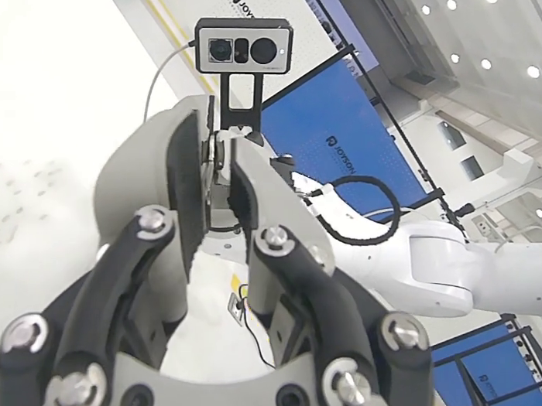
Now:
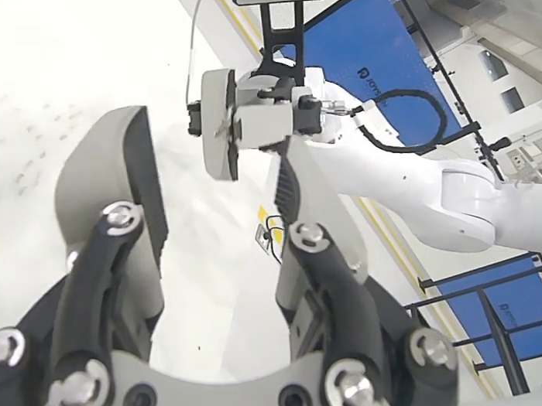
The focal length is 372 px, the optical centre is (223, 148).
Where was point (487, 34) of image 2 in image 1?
[443, 106]
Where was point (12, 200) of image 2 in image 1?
out of view
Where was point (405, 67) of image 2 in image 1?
[370, 136]
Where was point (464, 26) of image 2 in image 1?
[422, 99]
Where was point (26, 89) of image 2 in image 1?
[8, 145]
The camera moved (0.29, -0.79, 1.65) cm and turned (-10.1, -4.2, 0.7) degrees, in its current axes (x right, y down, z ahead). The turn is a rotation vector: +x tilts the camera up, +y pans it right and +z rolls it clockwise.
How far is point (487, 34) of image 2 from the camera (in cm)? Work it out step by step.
In image 1: (443, 106)
Lens distortion: too large to triangulate
Depth ≈ 640.8 cm
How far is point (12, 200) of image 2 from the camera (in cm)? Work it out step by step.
In image 1: out of view, so can't triangulate
Depth ≈ 26.4 cm
